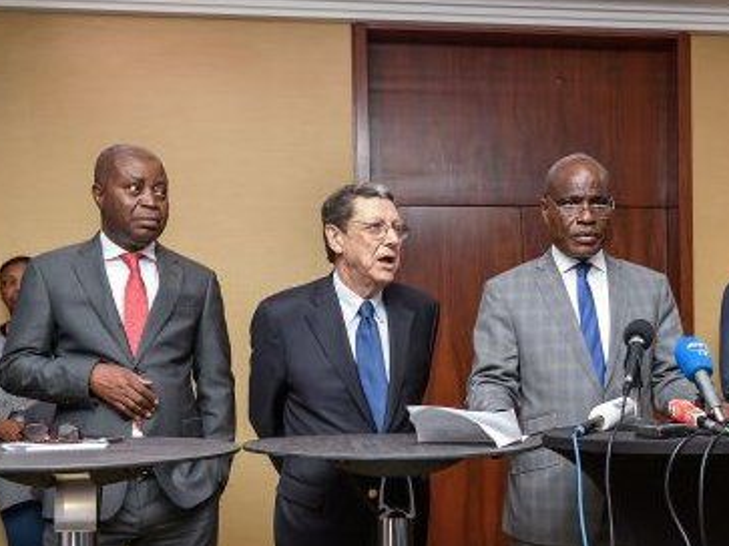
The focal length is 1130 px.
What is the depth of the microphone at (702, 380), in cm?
201.0
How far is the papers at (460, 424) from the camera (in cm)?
201.6
